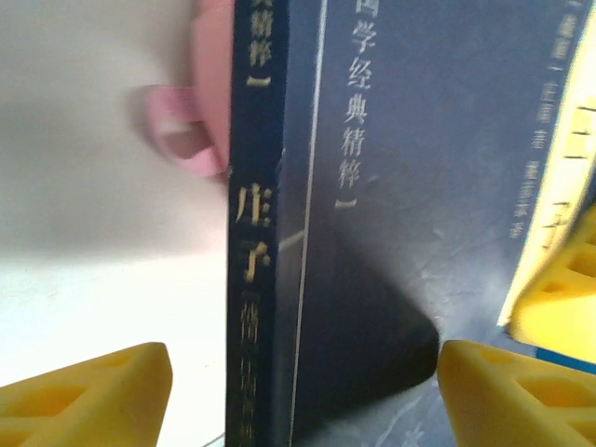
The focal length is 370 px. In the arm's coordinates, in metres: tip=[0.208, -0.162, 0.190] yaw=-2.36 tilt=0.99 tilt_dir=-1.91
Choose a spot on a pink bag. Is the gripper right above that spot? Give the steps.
Pink bag: at (201, 104)
Going straight down, the gripper lands at: (304, 359)
Error right in the image ≈ 0.093 m (measured parallel to the ground, though from here the point appears left of the landing spot)
Error up in the image ≈ 0.105 m
Image right, in the arm's axes = (cos(yaw), sin(yaw)) = (cos(-2.36), sin(-2.36)) = (-0.710, -0.704)
Image up, in the arm's axes = (-sin(yaw), cos(yaw)) = (0.704, -0.710)
Move = error right × image right + error up × image up = 0.093 × (-0.710, -0.704) + 0.105 × (0.704, -0.710) = (0.008, -0.140) m
Goal = tip + move = (0.208, -0.162) + (0.008, -0.140) = (0.216, -0.302) m
Distance to move = √(0.008² + (-0.140)²) = 0.140 m
Lined up (within 0.02 m)? 0.140 ≥ 0.02, so no
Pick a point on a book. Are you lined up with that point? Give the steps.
Book: at (413, 137)
Going straight down, the gripper lands at: (304, 359)
Error right in the image ≈ 0.004 m
Error up in the image ≈ 0.054 m
Image right, in the arm's axes = (cos(yaw), sin(yaw)) = (cos(-2.36), sin(-2.36)) = (-0.710, -0.704)
Image up, in the arm's axes = (-sin(yaw), cos(yaw)) = (0.704, -0.710)
Move = error right × image right + error up × image up = 0.004 × (-0.710, -0.704) + 0.054 × (0.704, -0.710) = (0.035, -0.041) m
Goal = tip + move = (0.208, -0.162) + (0.035, -0.041) = (0.243, -0.203) m
Distance to move = √(0.035² + (-0.041)²) = 0.054 m
Lined up (within 0.02 m)? 0.054 ≥ 0.02, so no
